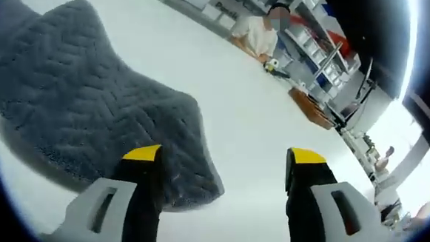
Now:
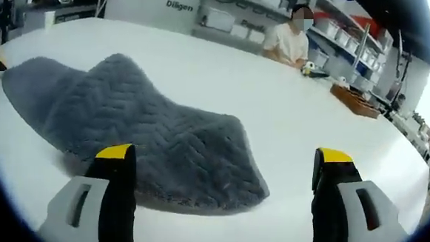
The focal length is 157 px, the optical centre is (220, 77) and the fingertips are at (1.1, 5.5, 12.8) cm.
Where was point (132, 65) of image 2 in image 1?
[92, 15]
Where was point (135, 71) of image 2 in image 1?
[93, 23]
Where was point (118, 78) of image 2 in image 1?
[74, 27]
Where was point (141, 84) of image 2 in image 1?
[96, 39]
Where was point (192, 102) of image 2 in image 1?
[149, 72]
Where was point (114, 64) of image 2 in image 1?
[74, 10]
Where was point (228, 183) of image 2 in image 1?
[177, 175]
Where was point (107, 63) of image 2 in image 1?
[67, 8]
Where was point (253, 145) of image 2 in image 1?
[207, 133]
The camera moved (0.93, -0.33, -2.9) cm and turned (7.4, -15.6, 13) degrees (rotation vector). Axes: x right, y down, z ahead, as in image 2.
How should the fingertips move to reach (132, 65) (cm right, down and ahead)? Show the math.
In image 1: (92, 15)
Lens distortion: too large to triangulate
Depth by eye ~ 20.4 cm
Right of the camera ~ -12.8 cm
Down from the camera ~ -1.8 cm
From the fingertips = (right, down, depth) - fingertips = (-12.8, -1.8, 20.4) - (1.1, 5.5, 12.8) = (-13.9, -7.3, 7.6) cm
Would the fingertips close on that exact spot? no
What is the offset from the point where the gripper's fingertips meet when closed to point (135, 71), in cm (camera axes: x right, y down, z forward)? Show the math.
In image 1: (93, 23)
Lens distortion: too large to triangulate
Depth by eye ~ 20.2 cm
Right of the camera ~ -12.1 cm
Down from the camera ~ -0.9 cm
From the fingertips = (right, down, depth) - fingertips = (-12.1, -0.9, 20.2) - (1.1, 5.5, 12.8) = (-13.2, -6.4, 7.4) cm
Would the fingertips close on that exact spot? no
